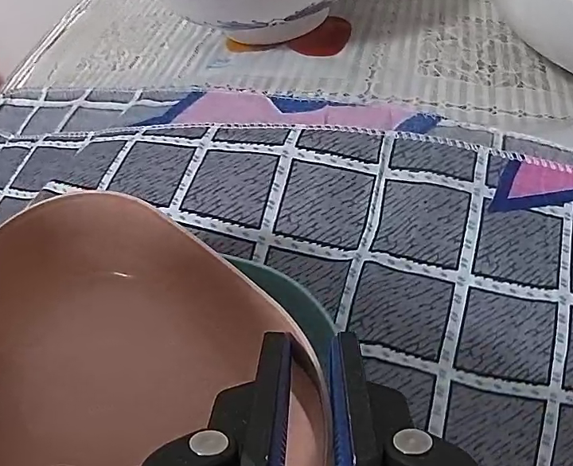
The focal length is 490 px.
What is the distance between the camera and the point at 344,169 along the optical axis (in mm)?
209

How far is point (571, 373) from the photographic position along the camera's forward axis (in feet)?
0.499

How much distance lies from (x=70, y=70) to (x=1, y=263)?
22.4 centimetres

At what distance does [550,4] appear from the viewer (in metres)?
0.184

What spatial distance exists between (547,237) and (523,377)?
0.061m

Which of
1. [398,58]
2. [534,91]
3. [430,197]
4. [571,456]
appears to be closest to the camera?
[571,456]

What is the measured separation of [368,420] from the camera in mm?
84

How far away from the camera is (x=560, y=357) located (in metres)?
0.156

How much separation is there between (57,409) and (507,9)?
0.899ft

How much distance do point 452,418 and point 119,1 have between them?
41.0cm

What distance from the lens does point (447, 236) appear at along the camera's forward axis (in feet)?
0.624

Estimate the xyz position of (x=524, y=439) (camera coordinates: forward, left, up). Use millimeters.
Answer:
(143, -81, -71)

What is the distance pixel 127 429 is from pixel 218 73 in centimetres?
22.0

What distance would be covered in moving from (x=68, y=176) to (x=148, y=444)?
0.153 metres

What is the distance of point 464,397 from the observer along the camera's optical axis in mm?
156

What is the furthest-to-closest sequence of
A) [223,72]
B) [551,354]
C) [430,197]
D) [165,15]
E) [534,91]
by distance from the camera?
[165,15]
[223,72]
[534,91]
[430,197]
[551,354]

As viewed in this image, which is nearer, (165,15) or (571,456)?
(571,456)

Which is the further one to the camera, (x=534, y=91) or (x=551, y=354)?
(x=534, y=91)

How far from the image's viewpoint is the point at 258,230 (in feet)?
0.680

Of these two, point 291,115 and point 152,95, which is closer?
point 291,115

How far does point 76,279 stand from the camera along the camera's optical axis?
169mm

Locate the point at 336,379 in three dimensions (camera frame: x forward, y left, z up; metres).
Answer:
(0.099, -0.010, -0.031)

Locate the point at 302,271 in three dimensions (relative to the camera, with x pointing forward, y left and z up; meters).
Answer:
(0.197, -0.007, -0.015)
